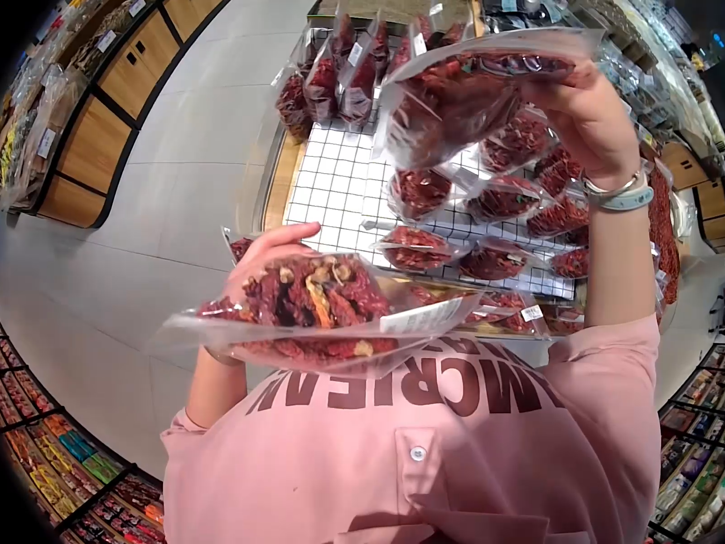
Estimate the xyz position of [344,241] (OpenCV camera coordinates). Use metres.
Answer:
(-0.038, -0.065, 0.596)

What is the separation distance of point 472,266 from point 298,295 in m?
0.438

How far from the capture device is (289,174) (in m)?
0.686

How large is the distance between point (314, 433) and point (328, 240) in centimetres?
45.7

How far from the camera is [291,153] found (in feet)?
2.260

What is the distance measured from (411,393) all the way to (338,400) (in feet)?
0.188

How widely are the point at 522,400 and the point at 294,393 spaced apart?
18.9cm

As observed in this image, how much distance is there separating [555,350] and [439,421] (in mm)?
207

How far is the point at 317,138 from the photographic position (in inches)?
23.83

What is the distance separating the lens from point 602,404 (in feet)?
0.522

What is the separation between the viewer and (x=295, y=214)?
0.592 meters

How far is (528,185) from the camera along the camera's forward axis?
38.2cm

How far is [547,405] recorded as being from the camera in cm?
17.4

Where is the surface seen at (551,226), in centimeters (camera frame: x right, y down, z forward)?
(38.4, -9.4, 47.3)

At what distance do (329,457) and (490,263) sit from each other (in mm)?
391

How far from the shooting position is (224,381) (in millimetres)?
256

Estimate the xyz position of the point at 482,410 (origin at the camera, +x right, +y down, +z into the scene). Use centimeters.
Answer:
(9.3, 11.1, 18.8)

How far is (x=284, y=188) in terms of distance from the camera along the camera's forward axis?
0.686m
